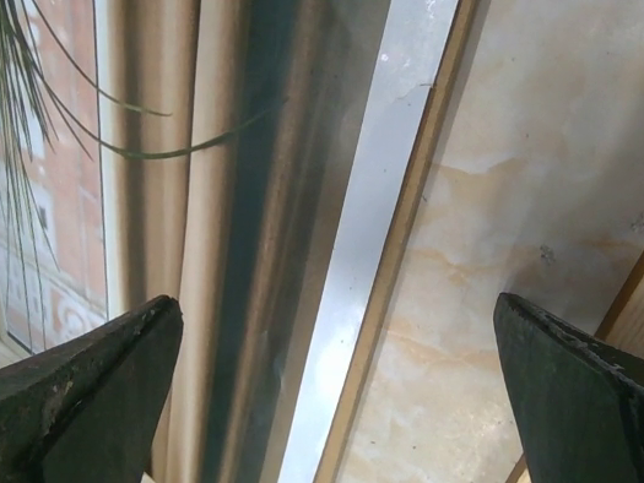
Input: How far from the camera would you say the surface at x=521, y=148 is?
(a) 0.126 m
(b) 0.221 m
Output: (a)
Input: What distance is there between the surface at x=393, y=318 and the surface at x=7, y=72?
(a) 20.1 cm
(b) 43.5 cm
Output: (a)
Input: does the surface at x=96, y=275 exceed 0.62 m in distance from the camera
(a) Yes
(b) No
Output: (b)
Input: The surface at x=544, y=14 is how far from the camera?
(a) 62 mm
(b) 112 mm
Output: (b)
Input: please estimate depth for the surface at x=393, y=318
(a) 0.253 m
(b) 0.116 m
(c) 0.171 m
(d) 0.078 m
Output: (c)
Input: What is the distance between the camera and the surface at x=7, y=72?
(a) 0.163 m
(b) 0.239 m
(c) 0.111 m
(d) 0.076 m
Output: (b)
